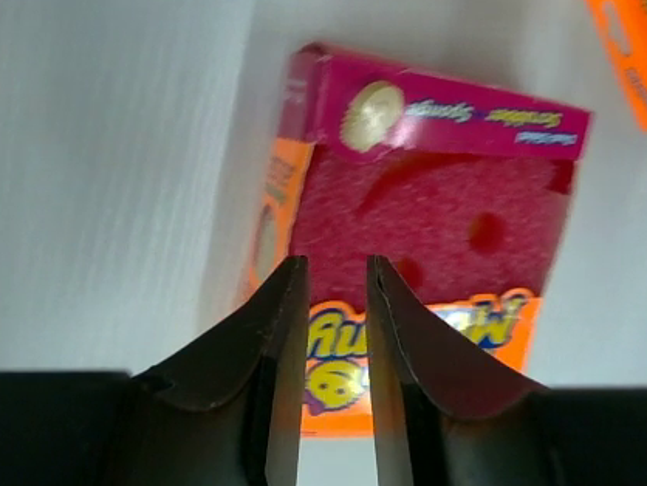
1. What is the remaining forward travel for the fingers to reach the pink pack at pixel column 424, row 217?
44 millimeters
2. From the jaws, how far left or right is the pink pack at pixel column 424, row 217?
right by 30 millimeters
